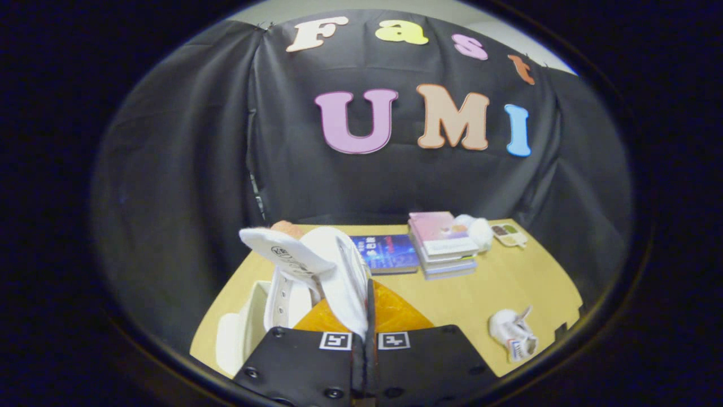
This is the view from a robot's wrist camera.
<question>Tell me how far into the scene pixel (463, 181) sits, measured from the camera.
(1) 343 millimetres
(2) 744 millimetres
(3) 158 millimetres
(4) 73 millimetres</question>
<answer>(2) 744 millimetres</answer>
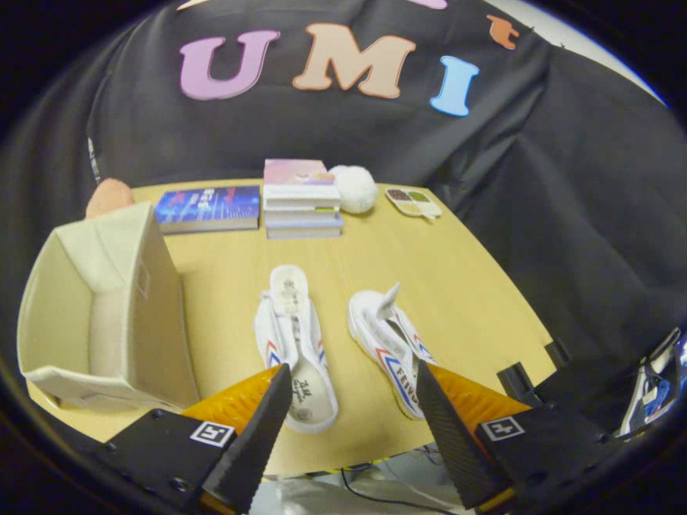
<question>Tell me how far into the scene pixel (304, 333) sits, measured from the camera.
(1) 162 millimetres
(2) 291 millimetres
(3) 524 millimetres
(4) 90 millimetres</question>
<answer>(2) 291 millimetres</answer>
